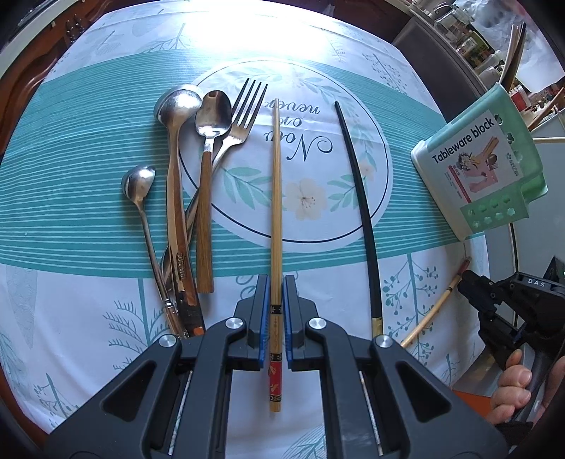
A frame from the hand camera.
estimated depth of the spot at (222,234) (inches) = 5.6
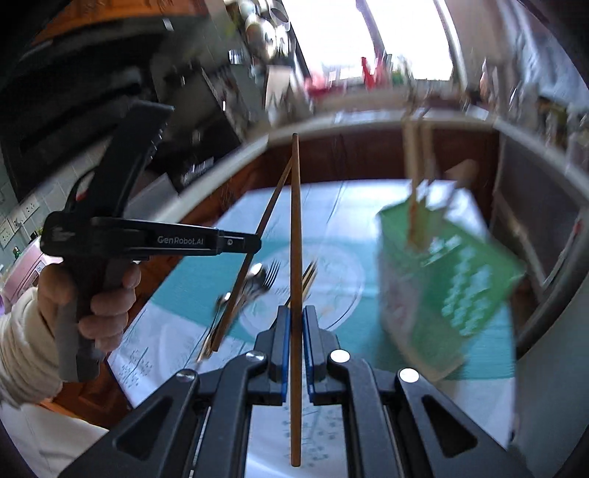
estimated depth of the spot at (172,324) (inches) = 14.4
